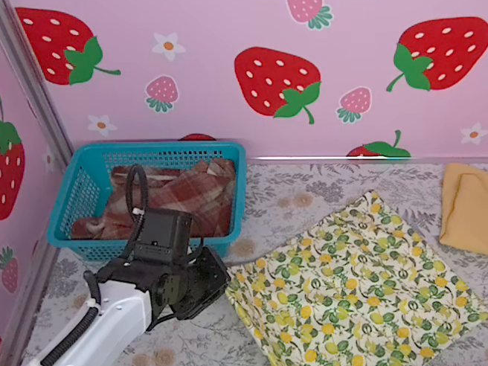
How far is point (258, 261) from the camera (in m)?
1.040
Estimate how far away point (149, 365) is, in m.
0.933
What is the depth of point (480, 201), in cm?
114.3
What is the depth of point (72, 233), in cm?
102.9
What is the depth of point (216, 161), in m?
1.137
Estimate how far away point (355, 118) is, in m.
1.197
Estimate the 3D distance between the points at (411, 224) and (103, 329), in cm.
73.1
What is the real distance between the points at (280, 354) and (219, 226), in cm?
30.9
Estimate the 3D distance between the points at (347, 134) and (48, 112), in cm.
63.7
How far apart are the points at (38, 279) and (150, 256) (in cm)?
54.3
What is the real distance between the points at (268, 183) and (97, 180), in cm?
36.3
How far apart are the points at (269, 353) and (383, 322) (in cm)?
22.7
